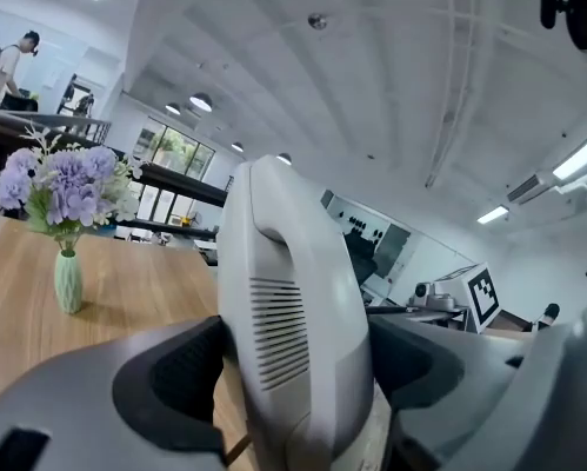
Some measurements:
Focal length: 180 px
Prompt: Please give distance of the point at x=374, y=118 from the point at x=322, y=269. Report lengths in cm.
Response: My estimate is 416.5 cm.

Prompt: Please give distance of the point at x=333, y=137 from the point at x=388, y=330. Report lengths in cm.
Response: My estimate is 532.1 cm.

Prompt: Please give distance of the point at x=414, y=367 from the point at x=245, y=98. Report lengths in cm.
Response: My estimate is 574.2 cm.

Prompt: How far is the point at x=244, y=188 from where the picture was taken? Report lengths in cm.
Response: Roughly 9.6 cm from the viewpoint.

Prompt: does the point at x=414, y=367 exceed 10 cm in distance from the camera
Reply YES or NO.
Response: NO

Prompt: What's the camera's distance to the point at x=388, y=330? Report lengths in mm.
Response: Somewhere near 68 mm.

